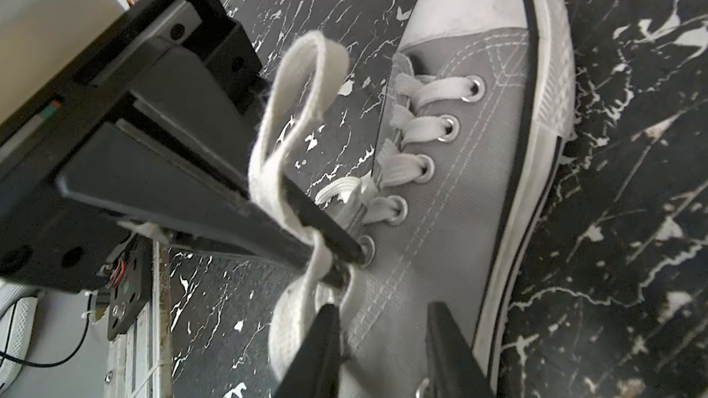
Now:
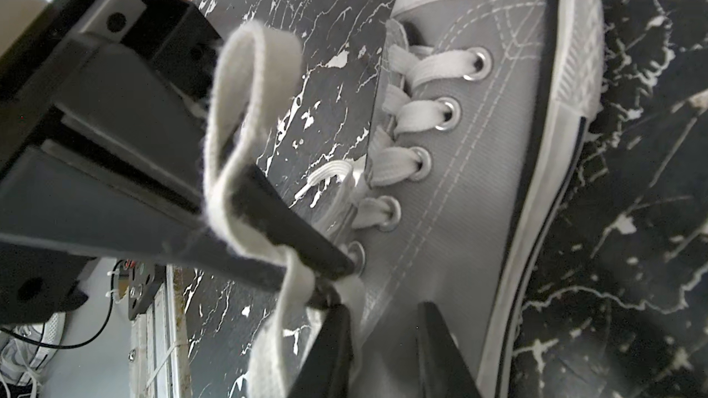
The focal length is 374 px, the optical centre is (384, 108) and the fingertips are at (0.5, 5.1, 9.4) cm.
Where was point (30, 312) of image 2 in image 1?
[66, 280]
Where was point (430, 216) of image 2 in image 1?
[433, 212]
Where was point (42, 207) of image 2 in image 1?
[112, 174]
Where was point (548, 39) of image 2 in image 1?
[530, 72]
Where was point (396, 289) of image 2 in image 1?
[402, 275]
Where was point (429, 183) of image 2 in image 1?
[432, 185]
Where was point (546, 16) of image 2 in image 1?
[528, 54]
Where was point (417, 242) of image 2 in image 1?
[421, 234]
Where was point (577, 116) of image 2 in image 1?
[554, 135]
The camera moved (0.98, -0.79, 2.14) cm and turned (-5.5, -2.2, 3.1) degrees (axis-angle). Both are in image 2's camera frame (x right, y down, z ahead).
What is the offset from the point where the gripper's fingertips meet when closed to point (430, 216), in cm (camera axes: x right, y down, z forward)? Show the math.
Match in image 1: (433, 212)
Lens distortion: small
Corrected for the turn = (433, 212) rotated by (5.5, 2.2, -3.1) degrees = (451, 172)
Shift in y = 172 - 216 = -44 px
Pixels from centre = 172 - 108 = 64 px
Depth = (focal length × move down - pixels from centre × move ahead) / shift = (374 × (-0.79) - 64 × 2.14) / (-44) = (-295.46 - 136.96) / (-44) = -432.42 / (-44) = 9.8 cm
Right of the camera ≈ 1.2 cm
Down from the camera ≈ 2.6 cm
Offset = (right, down, depth) - fingertips = (1.2, 2.6, 9.8) - (0.5, 5.1, 9.4) = (0.7, -2.5, 0.4) cm
Would closing now pinch that exact spot? no
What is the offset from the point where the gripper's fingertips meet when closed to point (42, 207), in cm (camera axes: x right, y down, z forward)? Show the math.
Match in image 1: (112, 174)
Lens distortion: small
Corrected for the turn = (112, 174) rotated by (5.5, 2.2, -3.1) degrees = (140, 150)
Shift in x = 140 - 42 = 98 px
Pixels from centre = 140 - 384 = -244 px
Depth = (focal length × move right - pixels from centre × move ahead) / shift = (374 × 0.98 - (-244) × 2.14) / 98 = (366.52 - (-522.16)) / 98 = 888.68 / 98 = 9.1 cm
Right of the camera ≈ -8.3 cm
Down from the camera ≈ 2.2 cm
Offset = (right, down, depth) - fingertips = (-8.3, 2.2, 9.1) - (0.5, 5.1, 9.4) = (-8.8, -2.9, -0.3) cm
Would closing now pinch that exact spot? no
